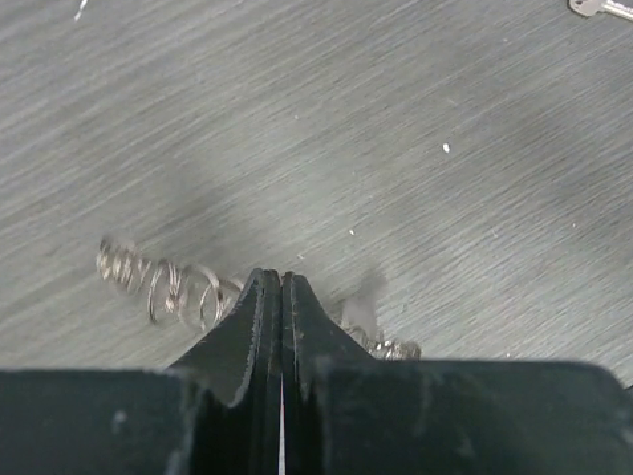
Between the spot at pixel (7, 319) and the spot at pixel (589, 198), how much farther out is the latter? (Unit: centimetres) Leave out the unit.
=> 4.6
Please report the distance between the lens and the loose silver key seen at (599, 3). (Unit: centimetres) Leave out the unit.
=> 34.1
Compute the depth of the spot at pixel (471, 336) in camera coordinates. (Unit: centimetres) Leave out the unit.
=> 32.9
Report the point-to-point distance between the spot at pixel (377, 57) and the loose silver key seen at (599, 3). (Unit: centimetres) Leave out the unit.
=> 15.4
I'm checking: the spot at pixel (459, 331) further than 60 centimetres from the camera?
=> no
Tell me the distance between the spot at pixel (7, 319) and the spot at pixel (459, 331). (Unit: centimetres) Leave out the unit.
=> 27.0
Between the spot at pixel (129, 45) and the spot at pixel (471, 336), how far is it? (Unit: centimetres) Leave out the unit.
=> 27.5
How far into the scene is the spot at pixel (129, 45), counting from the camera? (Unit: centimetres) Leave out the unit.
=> 30.4
